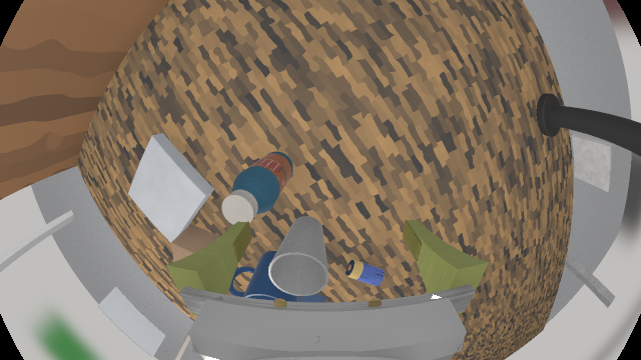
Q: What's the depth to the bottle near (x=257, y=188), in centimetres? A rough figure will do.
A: 19cm
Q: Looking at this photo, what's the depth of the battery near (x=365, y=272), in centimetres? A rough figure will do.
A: 33cm
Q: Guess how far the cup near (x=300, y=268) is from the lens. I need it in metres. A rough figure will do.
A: 0.29m
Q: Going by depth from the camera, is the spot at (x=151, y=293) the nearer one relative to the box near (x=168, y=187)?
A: no
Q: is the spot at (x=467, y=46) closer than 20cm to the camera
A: no
